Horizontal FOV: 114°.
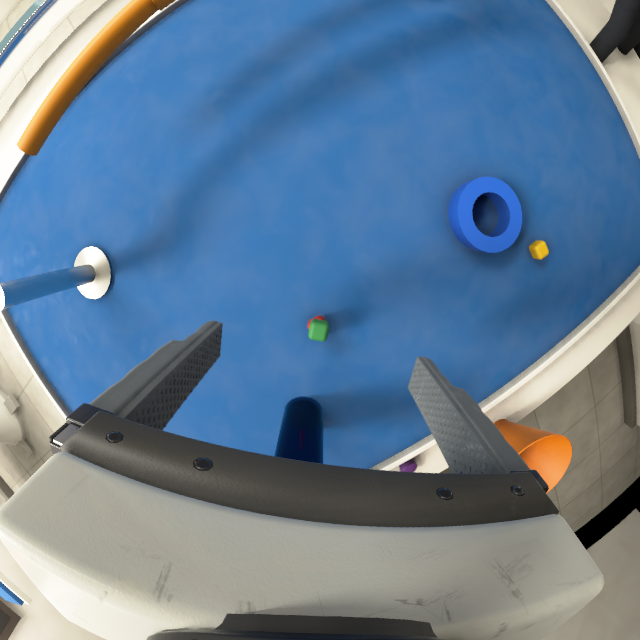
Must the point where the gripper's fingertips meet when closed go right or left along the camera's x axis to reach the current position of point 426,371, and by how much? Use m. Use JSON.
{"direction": "right", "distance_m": 0.065}

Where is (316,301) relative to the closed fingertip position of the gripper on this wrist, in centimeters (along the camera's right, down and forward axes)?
(-0.2, -4.1, 8.0)

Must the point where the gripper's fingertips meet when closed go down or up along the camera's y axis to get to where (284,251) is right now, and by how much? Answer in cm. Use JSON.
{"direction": "up", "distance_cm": 8.4}

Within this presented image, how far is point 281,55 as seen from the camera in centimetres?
22.6

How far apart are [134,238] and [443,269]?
0.30 metres

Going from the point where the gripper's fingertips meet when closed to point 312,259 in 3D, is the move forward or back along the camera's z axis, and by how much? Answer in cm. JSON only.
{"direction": "forward", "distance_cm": 7.0}

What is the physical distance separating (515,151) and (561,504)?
2475mm

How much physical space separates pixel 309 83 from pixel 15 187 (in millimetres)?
379

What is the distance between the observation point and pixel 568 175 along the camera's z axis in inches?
9.72

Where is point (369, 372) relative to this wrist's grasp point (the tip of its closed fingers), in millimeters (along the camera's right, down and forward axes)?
(49, 26, 97)

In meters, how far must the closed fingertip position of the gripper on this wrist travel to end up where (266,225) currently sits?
0.13

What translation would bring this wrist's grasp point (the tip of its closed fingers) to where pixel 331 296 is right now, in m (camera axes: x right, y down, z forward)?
(0.011, -0.045, 0.078)

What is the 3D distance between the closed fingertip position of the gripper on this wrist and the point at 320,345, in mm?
90

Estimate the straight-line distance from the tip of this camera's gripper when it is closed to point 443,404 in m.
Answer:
0.09

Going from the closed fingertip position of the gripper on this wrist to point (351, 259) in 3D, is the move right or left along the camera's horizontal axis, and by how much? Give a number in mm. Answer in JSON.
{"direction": "right", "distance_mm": 29}

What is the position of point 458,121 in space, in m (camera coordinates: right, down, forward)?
(0.129, -0.185, 0.240)

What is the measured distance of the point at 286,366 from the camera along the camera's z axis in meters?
0.30

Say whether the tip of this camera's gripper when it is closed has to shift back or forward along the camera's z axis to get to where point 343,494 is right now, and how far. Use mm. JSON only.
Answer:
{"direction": "back", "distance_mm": 142}

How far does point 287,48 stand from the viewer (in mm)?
224

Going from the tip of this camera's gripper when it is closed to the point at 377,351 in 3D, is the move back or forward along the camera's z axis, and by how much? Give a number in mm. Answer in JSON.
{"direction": "forward", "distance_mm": 91}
